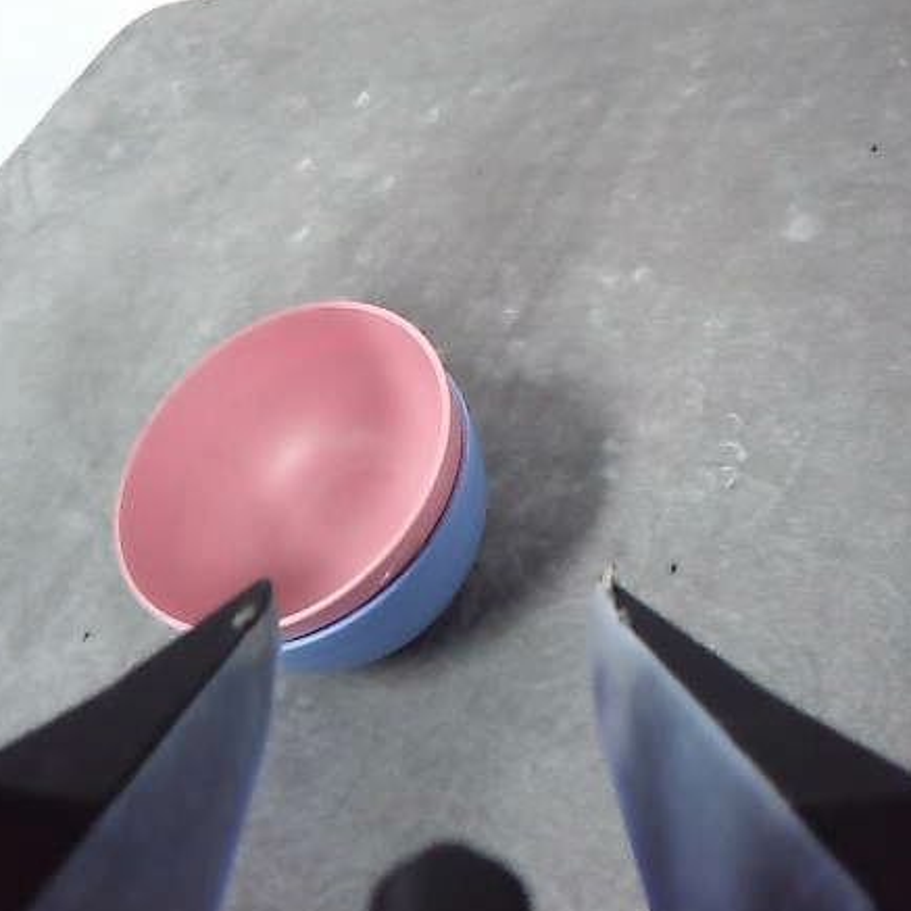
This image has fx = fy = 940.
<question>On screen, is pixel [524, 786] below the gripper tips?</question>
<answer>yes</answer>
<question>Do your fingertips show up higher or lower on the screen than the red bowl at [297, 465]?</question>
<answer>lower</answer>
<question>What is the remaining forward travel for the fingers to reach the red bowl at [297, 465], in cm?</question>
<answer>29.2 cm</answer>
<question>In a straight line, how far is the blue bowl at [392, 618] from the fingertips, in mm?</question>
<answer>216 mm</answer>
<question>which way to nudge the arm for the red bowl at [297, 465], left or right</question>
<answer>left</answer>
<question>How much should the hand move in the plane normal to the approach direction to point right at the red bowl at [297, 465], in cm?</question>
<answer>left: 6.5 cm; down: 10.8 cm</answer>
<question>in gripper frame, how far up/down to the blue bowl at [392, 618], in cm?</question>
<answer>down: 11.9 cm</answer>
